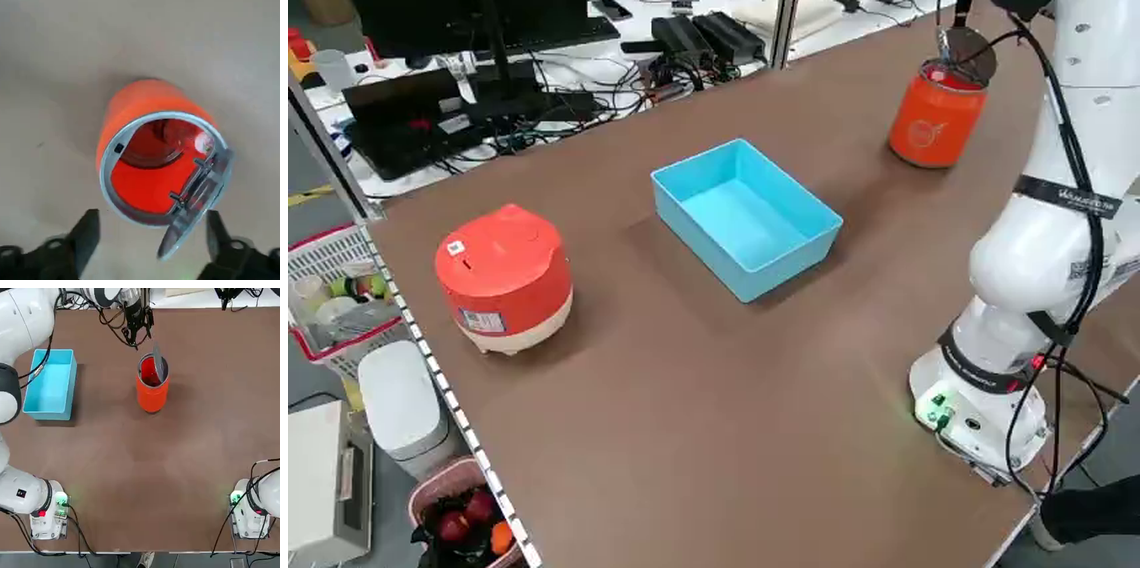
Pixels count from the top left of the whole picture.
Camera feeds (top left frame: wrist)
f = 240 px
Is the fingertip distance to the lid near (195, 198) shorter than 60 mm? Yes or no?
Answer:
no
